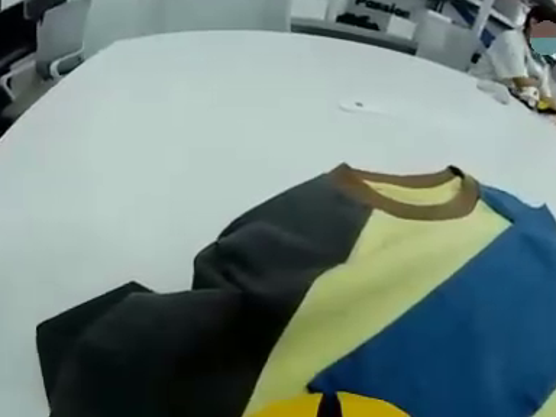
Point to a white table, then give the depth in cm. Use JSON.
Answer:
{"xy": [141, 145], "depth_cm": 25.3}

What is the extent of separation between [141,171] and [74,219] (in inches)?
2.53

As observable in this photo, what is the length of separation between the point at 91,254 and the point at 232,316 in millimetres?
102

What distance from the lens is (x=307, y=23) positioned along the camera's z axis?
167.5 centimetres

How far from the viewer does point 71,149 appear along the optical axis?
24.9 cm

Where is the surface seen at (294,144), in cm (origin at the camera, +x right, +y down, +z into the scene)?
(1.4, -5.8, 27.0)

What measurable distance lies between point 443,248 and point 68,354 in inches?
8.54

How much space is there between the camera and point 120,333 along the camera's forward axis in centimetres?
11.2

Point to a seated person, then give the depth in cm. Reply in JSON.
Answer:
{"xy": [524, 58], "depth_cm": 97.7}

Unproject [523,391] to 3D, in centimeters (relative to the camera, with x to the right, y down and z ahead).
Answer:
(12.7, 9.1, 10.0)

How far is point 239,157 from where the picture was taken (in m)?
0.246

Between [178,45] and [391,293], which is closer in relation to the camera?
[391,293]

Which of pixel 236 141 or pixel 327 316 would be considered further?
pixel 236 141

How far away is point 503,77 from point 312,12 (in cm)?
119.0

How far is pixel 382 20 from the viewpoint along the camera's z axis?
1.935 m

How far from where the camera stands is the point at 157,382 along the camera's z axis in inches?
3.96

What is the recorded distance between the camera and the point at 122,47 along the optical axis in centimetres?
62.7

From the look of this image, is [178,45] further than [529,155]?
Yes

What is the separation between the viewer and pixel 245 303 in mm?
131
